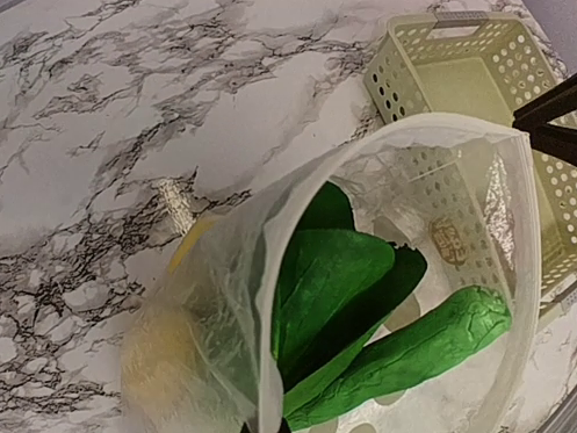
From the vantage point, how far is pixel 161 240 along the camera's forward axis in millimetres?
303

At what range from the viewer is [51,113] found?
30.2cm

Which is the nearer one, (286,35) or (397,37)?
(397,37)

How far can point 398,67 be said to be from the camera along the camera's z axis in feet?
1.024

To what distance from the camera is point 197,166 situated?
0.323 m

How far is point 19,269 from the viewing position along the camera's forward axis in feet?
0.880

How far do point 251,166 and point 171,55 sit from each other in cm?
13.6

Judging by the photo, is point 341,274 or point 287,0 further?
point 287,0

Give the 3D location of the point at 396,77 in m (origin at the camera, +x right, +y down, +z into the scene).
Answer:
(0.096, -0.123, 0.325)

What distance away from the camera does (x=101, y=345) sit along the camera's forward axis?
273 mm

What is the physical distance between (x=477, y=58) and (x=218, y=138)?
1.114 feet

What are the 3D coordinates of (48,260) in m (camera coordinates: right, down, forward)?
(-0.195, 0.035, 0.276)

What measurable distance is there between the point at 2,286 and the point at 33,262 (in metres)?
0.035

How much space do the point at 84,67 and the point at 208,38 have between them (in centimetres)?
12.4

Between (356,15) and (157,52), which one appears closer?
(157,52)

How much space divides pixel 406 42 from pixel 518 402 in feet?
1.290

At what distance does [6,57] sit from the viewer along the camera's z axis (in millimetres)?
301

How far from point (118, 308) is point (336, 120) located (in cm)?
25.5

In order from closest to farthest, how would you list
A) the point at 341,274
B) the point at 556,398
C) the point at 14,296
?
the point at 341,274, the point at 14,296, the point at 556,398

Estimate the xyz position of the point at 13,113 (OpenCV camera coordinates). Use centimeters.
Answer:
(-25.3, -9.9, 29.3)

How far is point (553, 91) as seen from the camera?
8.10 inches

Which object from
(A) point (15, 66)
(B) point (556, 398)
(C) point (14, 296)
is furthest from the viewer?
(B) point (556, 398)

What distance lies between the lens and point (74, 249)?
11.18 inches
